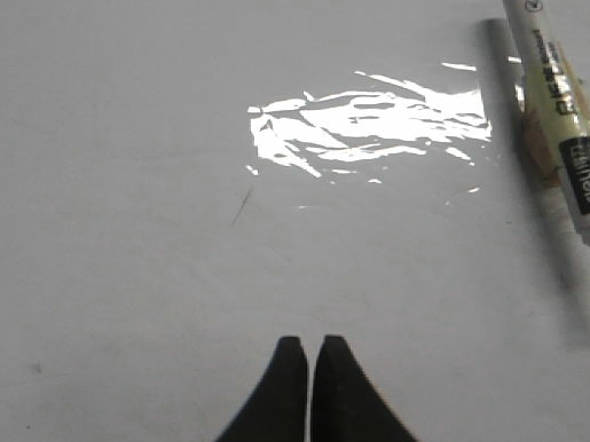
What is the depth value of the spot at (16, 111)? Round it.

8 inches from the camera.

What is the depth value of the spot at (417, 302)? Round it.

8 inches from the camera.

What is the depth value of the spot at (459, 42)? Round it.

10 inches from the camera.

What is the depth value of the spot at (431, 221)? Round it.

8 inches from the camera.

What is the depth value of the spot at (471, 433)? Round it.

7 inches from the camera.

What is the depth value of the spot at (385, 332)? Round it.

8 inches from the camera.

